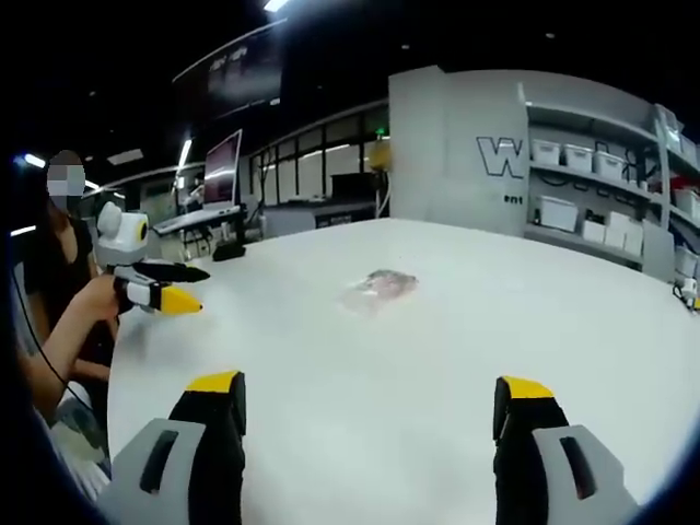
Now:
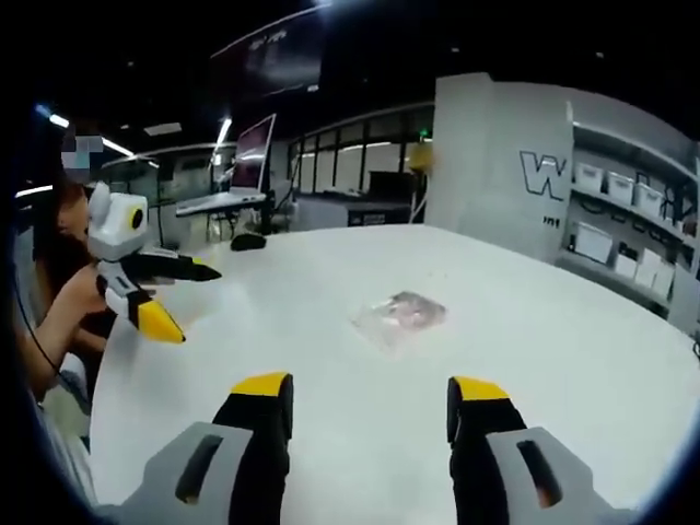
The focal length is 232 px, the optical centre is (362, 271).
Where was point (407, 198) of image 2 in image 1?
[371, 196]
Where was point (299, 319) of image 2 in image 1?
[289, 304]
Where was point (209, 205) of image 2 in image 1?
[188, 221]
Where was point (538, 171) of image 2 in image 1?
[496, 153]
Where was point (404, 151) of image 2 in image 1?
[362, 151]
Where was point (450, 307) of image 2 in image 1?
[421, 278]
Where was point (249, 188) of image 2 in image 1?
[224, 202]
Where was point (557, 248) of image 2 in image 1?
[523, 224]
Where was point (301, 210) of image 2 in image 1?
[269, 222]
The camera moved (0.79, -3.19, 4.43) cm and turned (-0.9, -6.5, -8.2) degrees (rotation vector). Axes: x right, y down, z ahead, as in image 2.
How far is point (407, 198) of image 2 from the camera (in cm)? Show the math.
In image 1: (371, 196)
Lens distortion: small
With the camera's turn undone = (371, 196) rotated by (0.9, 6.5, 8.2) degrees = (409, 195)
Shift in y = 195 − 198 = -3 px, too small to triangulate
Depth ≈ 272.8 cm
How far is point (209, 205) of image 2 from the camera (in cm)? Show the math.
In image 1: (188, 221)
Lens distortion: too large to triangulate
Depth ≈ 49.7 cm
